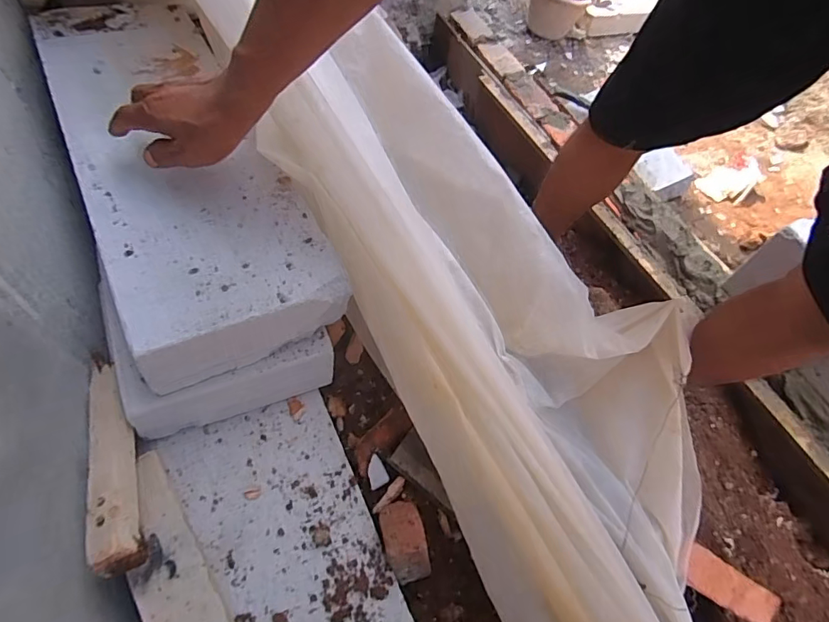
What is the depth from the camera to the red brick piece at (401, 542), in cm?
47.3
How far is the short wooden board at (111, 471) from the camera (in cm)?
43.5
